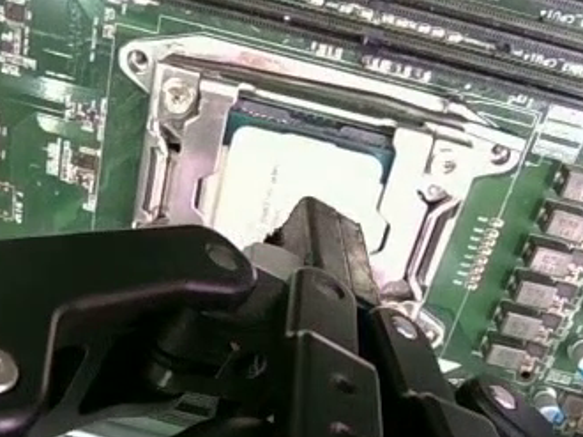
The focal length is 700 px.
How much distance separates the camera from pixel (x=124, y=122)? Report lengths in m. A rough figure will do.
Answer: Maybe 0.19 meters.
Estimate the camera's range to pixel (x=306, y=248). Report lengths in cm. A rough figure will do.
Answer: Pixel (x=306, y=248) sits about 14 centimeters away.
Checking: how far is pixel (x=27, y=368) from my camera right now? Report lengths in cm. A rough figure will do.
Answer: It's about 7 centimeters away.
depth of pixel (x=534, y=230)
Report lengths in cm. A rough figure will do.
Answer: Depth: 19 centimeters.
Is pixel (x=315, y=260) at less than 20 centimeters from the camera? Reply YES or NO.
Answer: YES
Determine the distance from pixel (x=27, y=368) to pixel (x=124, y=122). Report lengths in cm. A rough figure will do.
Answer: About 12 centimeters.
